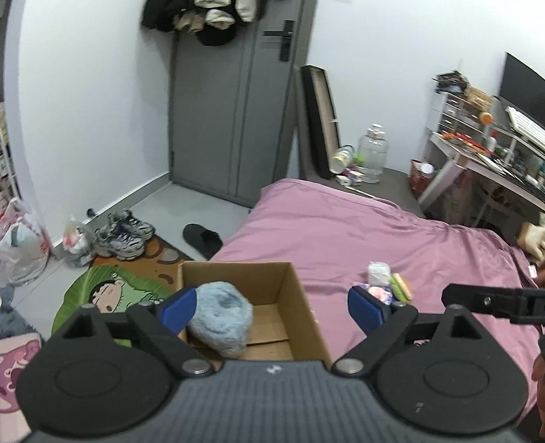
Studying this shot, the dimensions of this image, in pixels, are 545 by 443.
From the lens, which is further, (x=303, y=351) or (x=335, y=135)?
(x=335, y=135)

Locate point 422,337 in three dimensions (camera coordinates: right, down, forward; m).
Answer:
(0.057, 0.044, 0.081)

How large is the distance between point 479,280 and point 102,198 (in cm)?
156.1

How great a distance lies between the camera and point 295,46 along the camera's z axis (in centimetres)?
103.6

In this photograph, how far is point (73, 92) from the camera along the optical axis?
2.529 ft

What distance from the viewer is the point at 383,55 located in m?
0.924

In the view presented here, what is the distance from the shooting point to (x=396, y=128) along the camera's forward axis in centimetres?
107.7

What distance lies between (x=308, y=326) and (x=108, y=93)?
1.282 metres

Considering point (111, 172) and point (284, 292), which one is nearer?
point (284, 292)

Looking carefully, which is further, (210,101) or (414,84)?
(210,101)

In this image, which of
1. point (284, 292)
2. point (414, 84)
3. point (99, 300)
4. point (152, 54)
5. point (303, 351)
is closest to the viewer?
point (303, 351)

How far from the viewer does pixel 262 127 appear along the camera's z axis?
130.2 cm

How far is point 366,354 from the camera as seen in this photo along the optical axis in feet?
0.208

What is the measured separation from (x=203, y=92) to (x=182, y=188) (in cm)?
62.8

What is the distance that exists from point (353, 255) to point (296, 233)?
0.132 metres

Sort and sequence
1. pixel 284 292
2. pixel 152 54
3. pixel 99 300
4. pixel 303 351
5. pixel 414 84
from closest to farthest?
pixel 303 351, pixel 284 292, pixel 99 300, pixel 414 84, pixel 152 54

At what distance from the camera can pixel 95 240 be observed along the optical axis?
38.39 inches

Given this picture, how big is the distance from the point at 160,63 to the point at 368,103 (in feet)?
3.700

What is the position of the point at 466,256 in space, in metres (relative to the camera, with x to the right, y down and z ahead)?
(0.521, 0.090, 0.560)

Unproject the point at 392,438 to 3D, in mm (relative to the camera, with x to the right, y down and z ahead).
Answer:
(23, 41, 33)

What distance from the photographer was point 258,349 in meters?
0.341

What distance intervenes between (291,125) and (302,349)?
3.723 feet

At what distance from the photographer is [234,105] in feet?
4.244
